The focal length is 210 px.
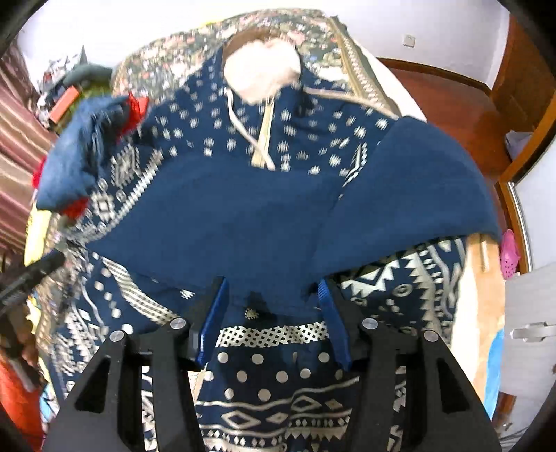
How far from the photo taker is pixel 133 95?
43.0cm

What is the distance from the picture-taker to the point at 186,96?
0.810ft

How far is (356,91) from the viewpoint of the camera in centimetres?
25.7

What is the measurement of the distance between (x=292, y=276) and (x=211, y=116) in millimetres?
214

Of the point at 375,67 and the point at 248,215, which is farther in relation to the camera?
the point at 375,67

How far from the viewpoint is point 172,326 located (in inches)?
2.81

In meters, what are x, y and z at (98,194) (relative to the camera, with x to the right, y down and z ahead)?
(-0.234, -0.048, 0.219)

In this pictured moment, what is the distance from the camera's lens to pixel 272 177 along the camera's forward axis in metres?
0.202

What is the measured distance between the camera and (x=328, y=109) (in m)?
0.205

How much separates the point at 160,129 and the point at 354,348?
0.962ft

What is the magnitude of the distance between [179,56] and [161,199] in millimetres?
545

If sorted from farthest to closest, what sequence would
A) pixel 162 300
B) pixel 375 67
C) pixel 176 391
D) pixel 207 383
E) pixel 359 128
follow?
pixel 375 67 → pixel 359 128 → pixel 162 300 → pixel 207 383 → pixel 176 391

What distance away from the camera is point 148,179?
0.223 metres

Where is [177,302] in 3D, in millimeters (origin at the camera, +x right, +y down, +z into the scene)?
(-78, 61, 160)

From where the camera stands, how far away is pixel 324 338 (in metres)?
0.136

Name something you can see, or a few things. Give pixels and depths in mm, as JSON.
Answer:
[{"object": "hoodie", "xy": [243, 215], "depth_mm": 191}]

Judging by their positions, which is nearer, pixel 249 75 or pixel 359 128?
pixel 359 128

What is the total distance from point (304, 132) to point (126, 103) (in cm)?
36.8
